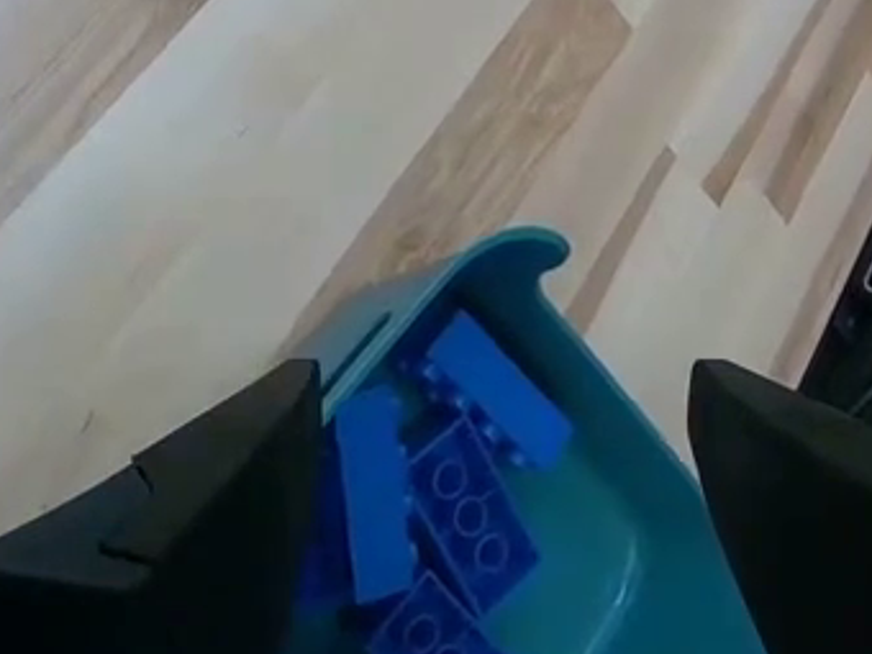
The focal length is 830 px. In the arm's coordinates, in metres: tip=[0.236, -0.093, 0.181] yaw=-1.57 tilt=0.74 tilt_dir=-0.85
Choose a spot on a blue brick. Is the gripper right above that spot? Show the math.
Blue brick: at (473, 532)
Where the gripper would land: (133, 371)
Error right in the image ≈ 0.103 m
Error up in the image ≈ -0.053 m
Image right, in the arm's axes = (cos(yaw), sin(yaw)) = (cos(-1.57), sin(-1.57)) = (0.001, -1.000)
Image up, in the arm's axes = (-sin(yaw), cos(yaw)) = (1.000, 0.001)
Move = error right × image right + error up × image up = 0.103 × (0.001, -1.000) + (-0.053) × (1.000, 0.001) = (-0.053, -0.103) m
New position = tip + move = (0.236, -0.093) + (-0.053, -0.103) = (0.183, -0.196) m
Distance to move = √((-0.053)² + (-0.103)²) = 0.116 m
Lined up (within 0.02 m)? 0.116 ≥ 0.02, so no
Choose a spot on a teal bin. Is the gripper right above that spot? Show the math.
Teal bin: at (621, 629)
Where the gripper would land: (133, 371)
Error right in the image ≈ 0.190 m
Error up in the image ≈ -0.104 m
Image right, in the arm's axes = (cos(yaw), sin(yaw)) = (cos(-1.57), sin(-1.57)) = (0.001, -1.000)
Image up, in the arm's axes = (-sin(yaw), cos(yaw)) = (1.000, 0.001)
Move = error right × image right + error up × image up = 0.190 × (0.001, -1.000) + (-0.104) × (1.000, 0.001) = (-0.104, -0.190) m
New position = tip + move = (0.236, -0.093) + (-0.104, -0.190) = (0.132, -0.283) m
Distance to move = √((-0.104)² + (-0.190)²) = 0.217 m
Lined up (within 0.02 m)? 0.217 ≥ 0.02, so no
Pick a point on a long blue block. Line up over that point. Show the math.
Long blue block: at (370, 414)
Where the gripper would land: (133, 371)
Error right in the image ≈ 0.063 m
Error up in the image ≈ -0.013 m
Image right, in the arm's axes = (cos(yaw), sin(yaw)) = (cos(-1.57), sin(-1.57)) = (0.001, -1.000)
Image up, in the arm's axes = (-sin(yaw), cos(yaw)) = (1.000, 0.001)
Move = error right × image right + error up × image up = 0.063 × (0.001, -1.000) + (-0.013) × (1.000, 0.001) = (-0.013, -0.063) m
New position = tip + move = (0.236, -0.093) + (-0.013, -0.063) = (0.223, -0.156) m
Distance to move = √((-0.013)² + (-0.063)²) = 0.064 m
Lined up to begin with (within 0.02 m)? 0.064 ≥ 0.02, so no
